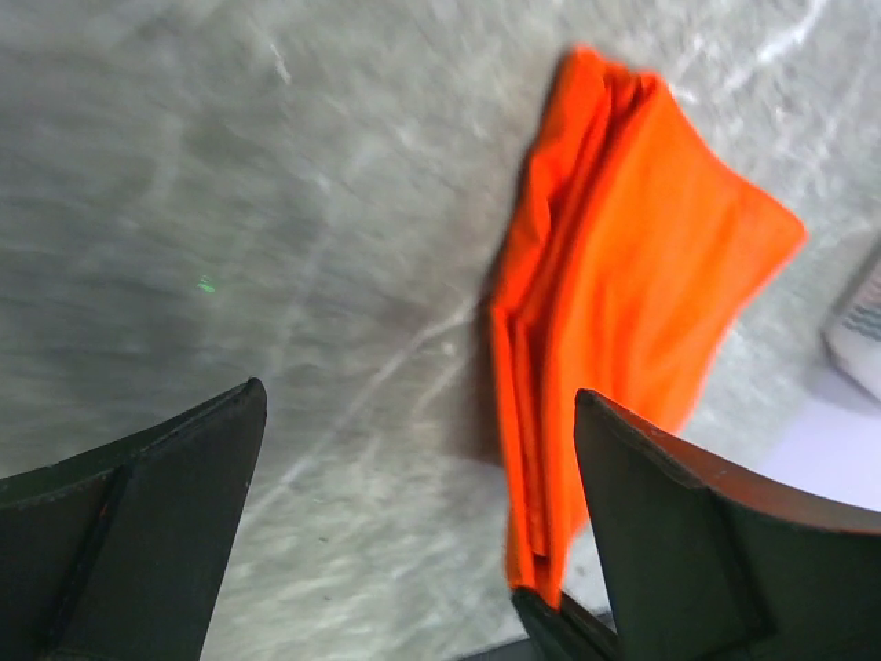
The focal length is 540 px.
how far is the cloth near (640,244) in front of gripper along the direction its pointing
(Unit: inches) 3.9 in
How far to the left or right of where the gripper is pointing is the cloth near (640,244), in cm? right 9.2 cm
